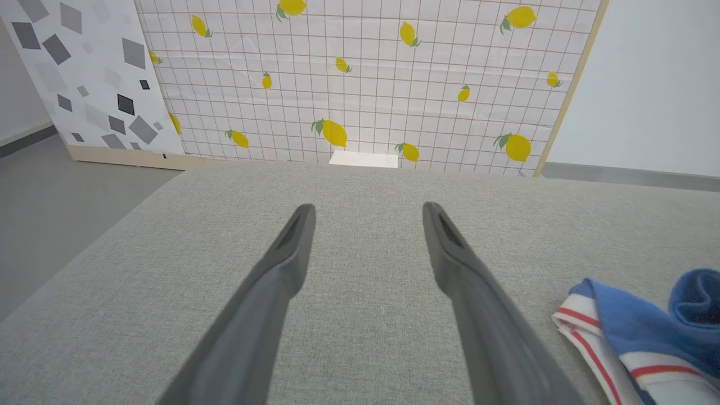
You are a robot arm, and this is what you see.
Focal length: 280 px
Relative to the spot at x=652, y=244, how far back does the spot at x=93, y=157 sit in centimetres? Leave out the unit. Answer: 82.2
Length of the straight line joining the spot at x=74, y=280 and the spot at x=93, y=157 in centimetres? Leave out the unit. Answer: 121.2
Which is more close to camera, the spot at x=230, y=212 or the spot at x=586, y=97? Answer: spot at x=230, y=212
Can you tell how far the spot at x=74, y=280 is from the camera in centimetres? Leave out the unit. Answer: 23.8
